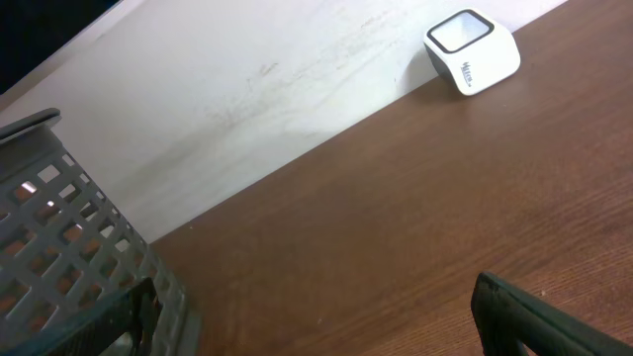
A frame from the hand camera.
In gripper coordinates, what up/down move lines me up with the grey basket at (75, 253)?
3.7 inches down

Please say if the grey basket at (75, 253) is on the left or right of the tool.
Left

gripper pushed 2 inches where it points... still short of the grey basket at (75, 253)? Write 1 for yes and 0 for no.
1

